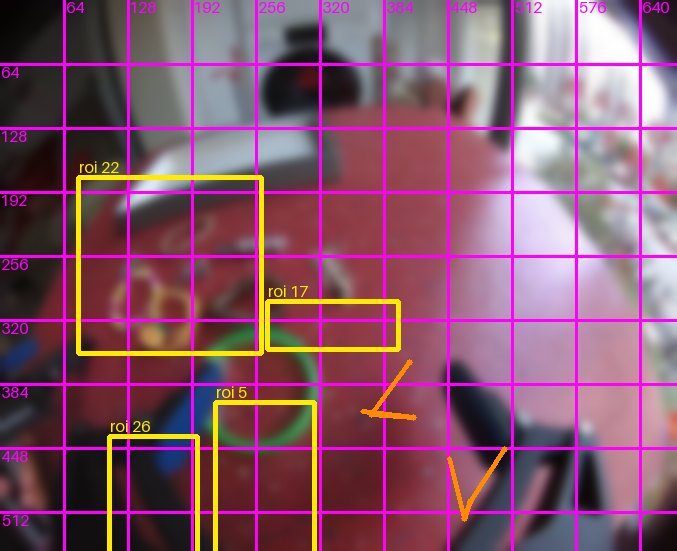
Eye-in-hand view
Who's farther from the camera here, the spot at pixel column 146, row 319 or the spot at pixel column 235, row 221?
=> spot at pixel column 235, row 221
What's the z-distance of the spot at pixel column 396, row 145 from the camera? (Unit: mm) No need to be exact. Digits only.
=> 333
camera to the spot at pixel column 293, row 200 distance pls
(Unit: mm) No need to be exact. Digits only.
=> 257
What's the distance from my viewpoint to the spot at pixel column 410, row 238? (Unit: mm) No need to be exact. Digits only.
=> 212
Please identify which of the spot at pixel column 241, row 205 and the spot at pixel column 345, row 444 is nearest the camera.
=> spot at pixel column 345, row 444
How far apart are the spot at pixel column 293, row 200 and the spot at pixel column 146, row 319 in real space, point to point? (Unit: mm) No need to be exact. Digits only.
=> 181
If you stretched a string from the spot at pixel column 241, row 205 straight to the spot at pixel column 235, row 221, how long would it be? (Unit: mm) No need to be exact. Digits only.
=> 28
